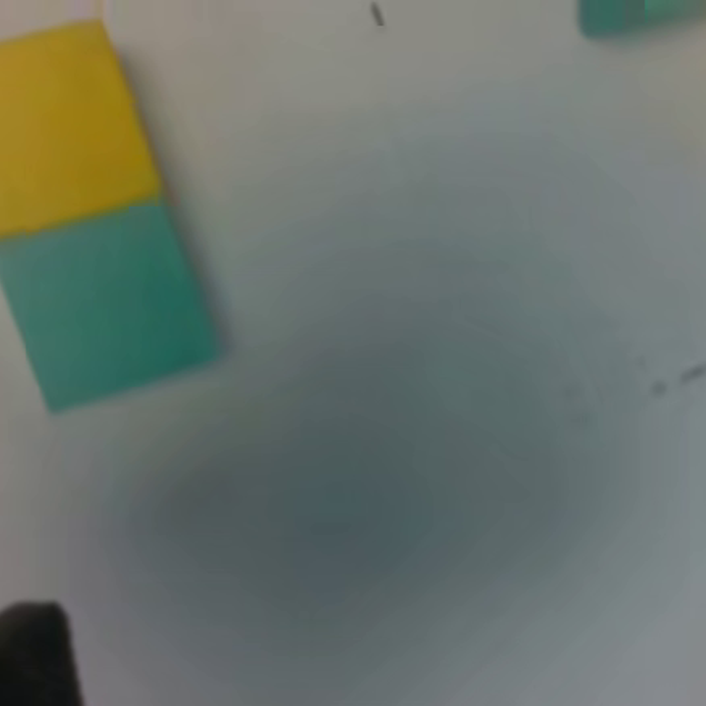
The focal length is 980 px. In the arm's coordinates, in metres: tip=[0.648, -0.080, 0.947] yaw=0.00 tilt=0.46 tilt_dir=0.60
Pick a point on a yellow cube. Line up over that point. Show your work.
Yellow cube: at (39, 112)
Going straight down, the gripper lands at: (186, 405)
Offset right in the picture ≈ -0.038 m
Offset up in the picture ≈ 0.076 m
Picture right, in the arm's axes = (cos(yaw), sin(yaw)) = (cos(0.00), sin(0.00)) = (1.000, 0.000)
Picture up, in the arm's axes = (-sin(yaw), cos(yaw)) = (0.000, 1.000)
Move = offset right * picture right + offset up * picture up = -0.038 * (1.000, 0.000) + 0.076 * (0.000, 1.000) = (-0.038, 0.076) m
Goal = tip + move = (0.648, -0.080) + (-0.038, 0.076) = (0.610, -0.004) m
Length of the move = sqrt((-0.038)^2 + 0.076^2) = 0.085 m
Lined up to begin with (within 0.02 m)? 0.085 >= 0.02, so no
